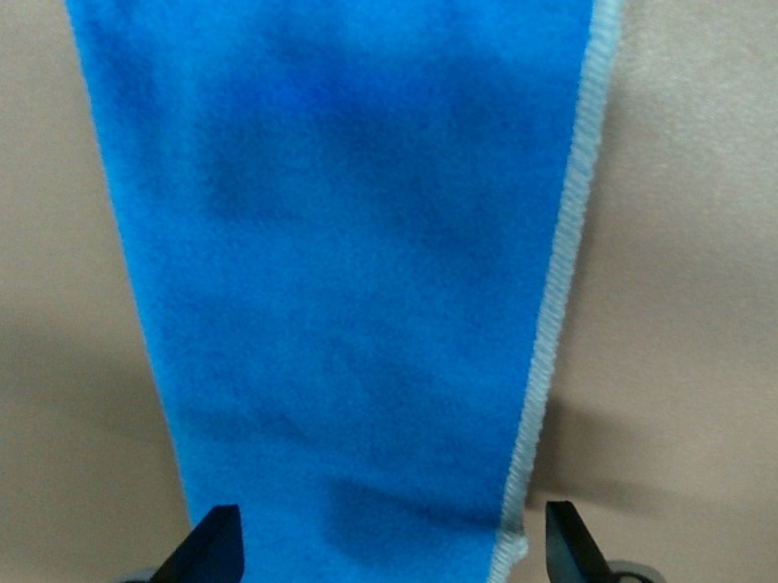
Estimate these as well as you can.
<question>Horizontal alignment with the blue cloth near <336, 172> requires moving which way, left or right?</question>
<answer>left</answer>
